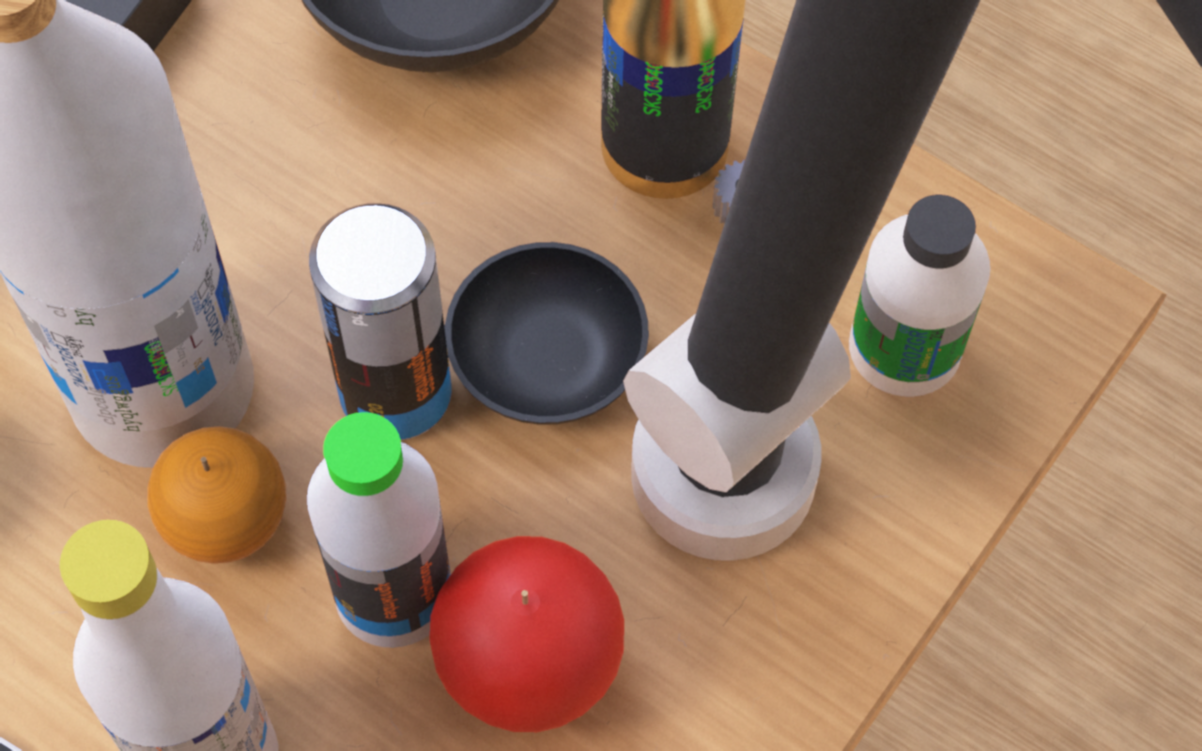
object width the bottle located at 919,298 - 2.1 inches
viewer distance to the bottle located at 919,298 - 36.9 inches
